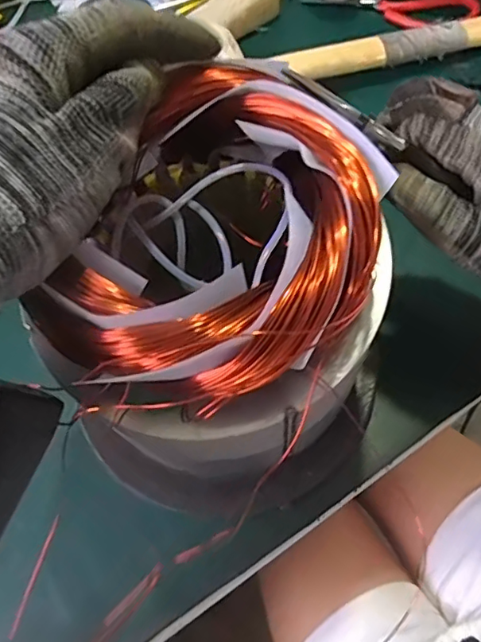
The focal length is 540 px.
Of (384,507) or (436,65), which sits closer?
(436,65)

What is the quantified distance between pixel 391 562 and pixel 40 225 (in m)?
0.48

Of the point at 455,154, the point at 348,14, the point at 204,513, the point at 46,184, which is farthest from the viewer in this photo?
the point at 348,14

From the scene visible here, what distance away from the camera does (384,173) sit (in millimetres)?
200

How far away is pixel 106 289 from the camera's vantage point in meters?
0.18

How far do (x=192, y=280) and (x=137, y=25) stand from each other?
0.306ft

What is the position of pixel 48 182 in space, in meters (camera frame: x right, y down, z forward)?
(-0.057, -0.041, 0.163)

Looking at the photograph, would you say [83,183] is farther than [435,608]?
No

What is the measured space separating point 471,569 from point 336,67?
43.5 cm

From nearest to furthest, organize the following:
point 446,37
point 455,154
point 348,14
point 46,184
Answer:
point 46,184 < point 455,154 < point 446,37 < point 348,14

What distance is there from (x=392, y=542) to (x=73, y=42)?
19.88 inches

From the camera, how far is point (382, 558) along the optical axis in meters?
0.52

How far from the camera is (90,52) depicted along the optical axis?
0.18m

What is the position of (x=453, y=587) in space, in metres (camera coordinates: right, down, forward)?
(0.183, 0.229, 0.463)

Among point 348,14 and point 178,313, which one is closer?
point 178,313

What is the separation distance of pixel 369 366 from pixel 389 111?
156 millimetres

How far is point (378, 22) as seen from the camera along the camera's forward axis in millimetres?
496

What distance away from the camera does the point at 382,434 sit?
1.134 ft

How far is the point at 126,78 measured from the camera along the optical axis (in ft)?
0.62

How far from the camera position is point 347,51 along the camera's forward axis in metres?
0.44

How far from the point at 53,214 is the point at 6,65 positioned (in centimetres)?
4.8

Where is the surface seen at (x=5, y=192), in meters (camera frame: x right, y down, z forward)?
(-0.067, -0.037, 0.158)

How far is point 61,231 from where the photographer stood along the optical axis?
17.1 cm
